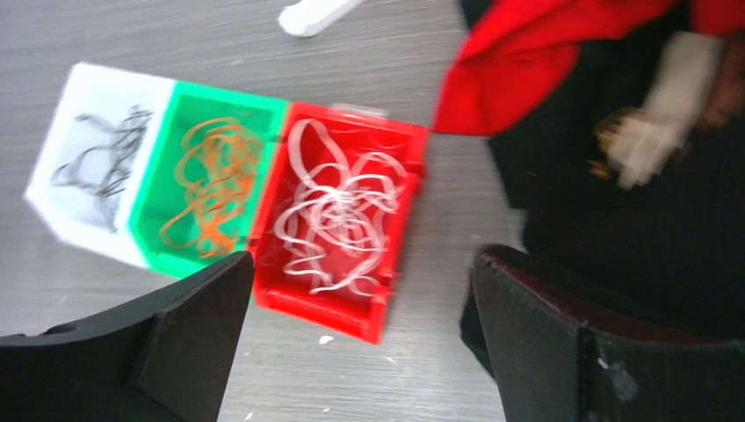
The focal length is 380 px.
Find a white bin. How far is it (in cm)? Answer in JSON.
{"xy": [104, 90], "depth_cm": 38.5}
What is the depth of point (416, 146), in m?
0.29
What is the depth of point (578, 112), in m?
0.32
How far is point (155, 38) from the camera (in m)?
0.46
